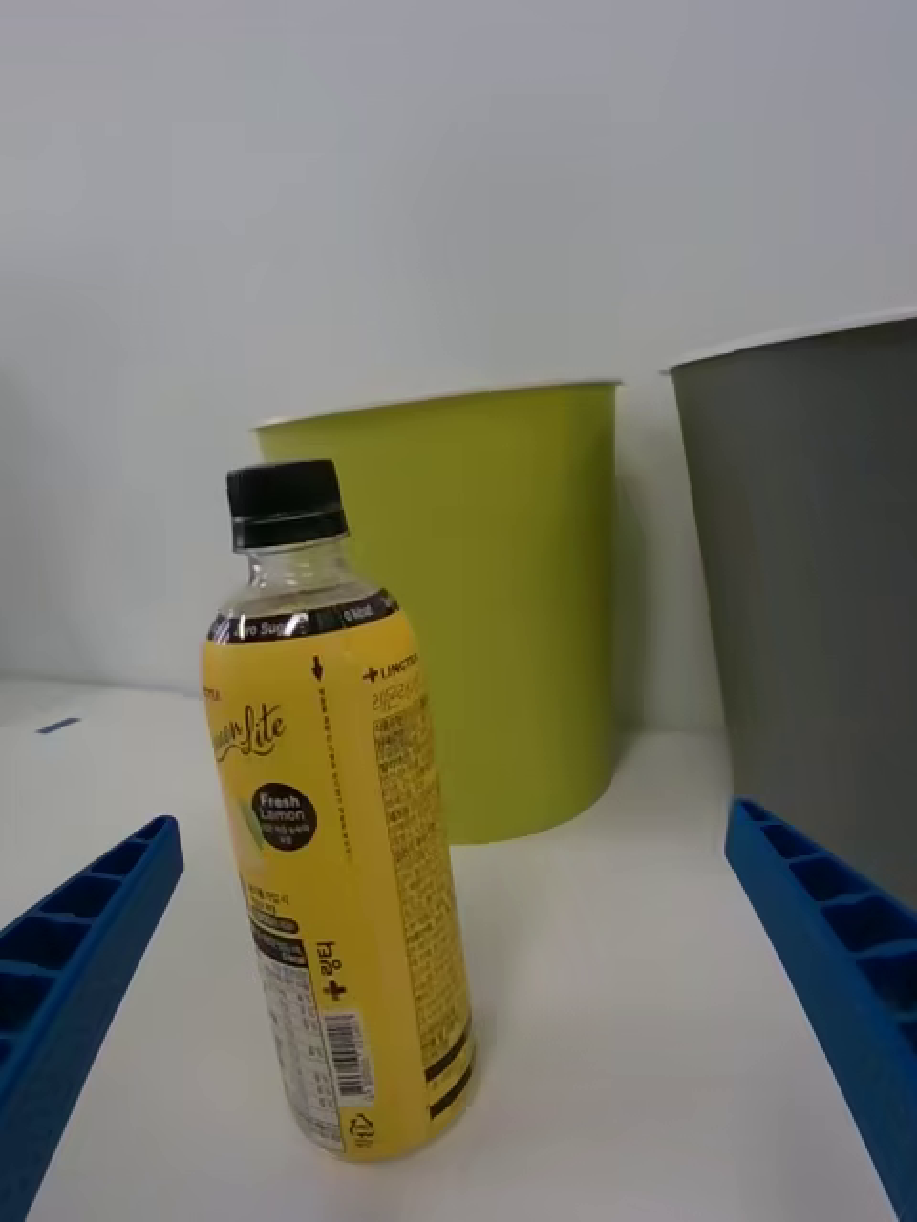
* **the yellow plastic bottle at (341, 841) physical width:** 60 millimetres
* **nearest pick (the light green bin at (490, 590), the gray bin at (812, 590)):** The gray bin
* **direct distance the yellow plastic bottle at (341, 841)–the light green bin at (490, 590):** 183 millimetres
